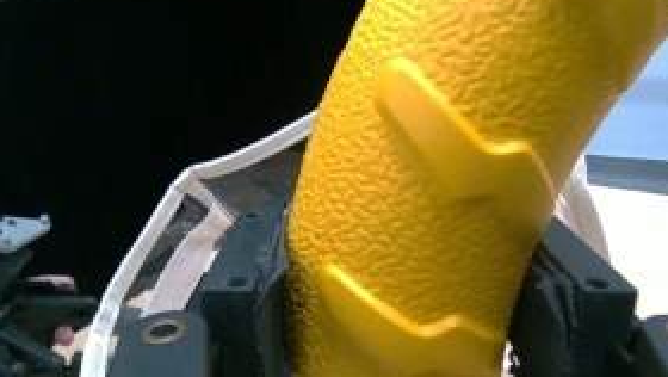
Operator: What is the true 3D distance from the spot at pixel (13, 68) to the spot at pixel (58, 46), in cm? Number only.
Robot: 10.3
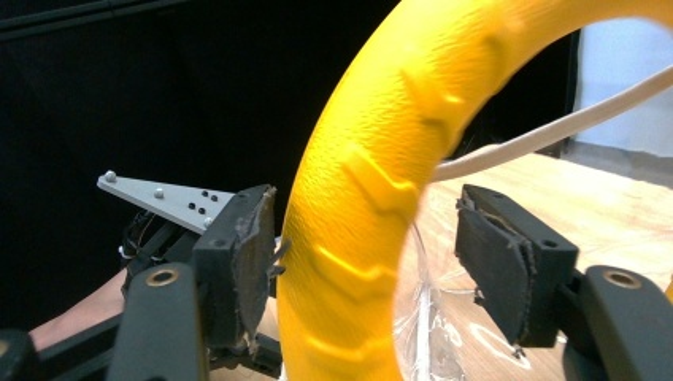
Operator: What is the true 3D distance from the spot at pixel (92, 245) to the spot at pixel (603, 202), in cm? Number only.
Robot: 122.6
